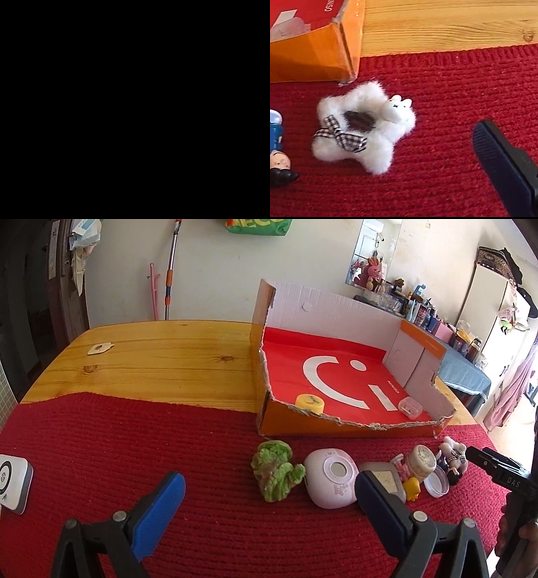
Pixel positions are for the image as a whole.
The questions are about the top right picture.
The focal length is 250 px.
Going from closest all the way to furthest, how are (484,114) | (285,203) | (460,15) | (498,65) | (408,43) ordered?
1. (285,203)
2. (484,114)
3. (498,65)
4. (408,43)
5. (460,15)

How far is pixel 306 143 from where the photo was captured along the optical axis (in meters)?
0.15

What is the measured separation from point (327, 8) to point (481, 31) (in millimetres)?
158

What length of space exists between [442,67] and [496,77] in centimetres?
4.2

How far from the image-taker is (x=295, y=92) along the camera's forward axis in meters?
0.17

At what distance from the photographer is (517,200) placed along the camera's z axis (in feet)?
0.25

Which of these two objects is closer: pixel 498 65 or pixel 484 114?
pixel 484 114

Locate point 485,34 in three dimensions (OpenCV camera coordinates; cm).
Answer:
(7.7, -6.6, 21.7)

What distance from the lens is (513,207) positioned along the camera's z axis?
7.8cm

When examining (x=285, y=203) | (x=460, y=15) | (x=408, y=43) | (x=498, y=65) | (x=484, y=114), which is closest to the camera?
(x=285, y=203)

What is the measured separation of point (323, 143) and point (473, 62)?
4.97 inches

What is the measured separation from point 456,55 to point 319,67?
10.7 cm

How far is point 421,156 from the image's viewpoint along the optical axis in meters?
0.15

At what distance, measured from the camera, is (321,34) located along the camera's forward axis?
137 mm

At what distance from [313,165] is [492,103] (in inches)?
4.89

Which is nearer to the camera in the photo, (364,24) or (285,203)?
(285,203)

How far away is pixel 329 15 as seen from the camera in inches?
8.86

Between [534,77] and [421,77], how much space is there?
9.2 cm

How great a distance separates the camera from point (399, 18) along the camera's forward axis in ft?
0.76

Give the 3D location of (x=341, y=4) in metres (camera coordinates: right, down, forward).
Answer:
(-0.065, -0.109, 0.237)

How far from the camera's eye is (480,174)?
140mm

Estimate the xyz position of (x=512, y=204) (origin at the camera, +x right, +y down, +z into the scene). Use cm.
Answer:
(3.9, 3.7, 8.0)

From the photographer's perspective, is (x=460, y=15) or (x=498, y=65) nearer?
(x=498, y=65)
